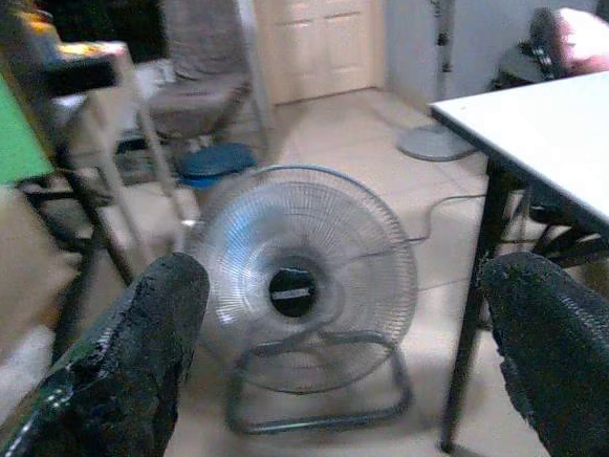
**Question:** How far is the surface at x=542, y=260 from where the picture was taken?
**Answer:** 0.086 m.

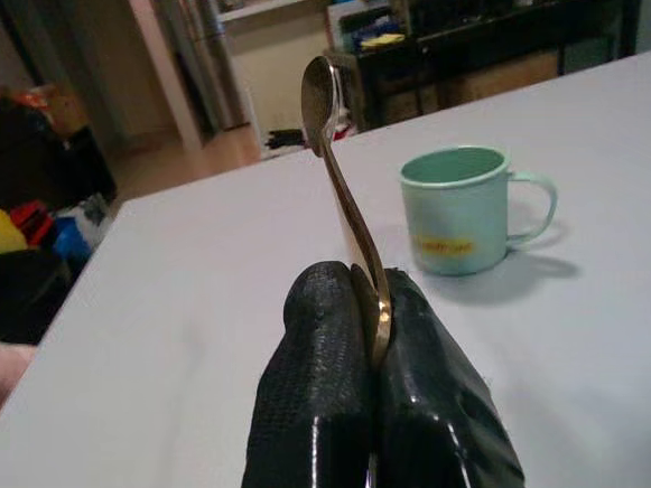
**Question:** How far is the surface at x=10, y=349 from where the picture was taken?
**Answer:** 0.678 m.

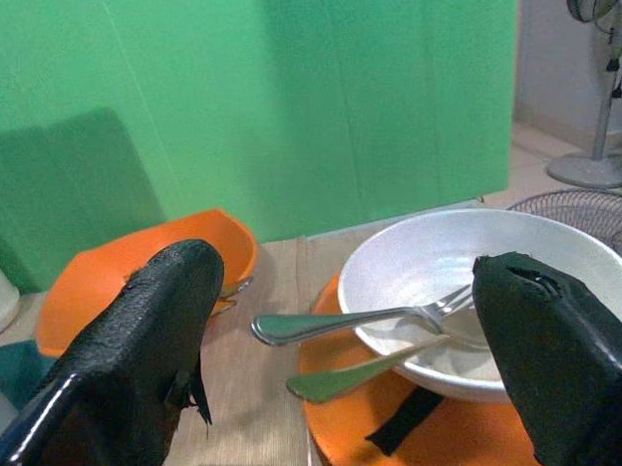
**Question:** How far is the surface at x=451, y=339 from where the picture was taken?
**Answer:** 0.247 m.

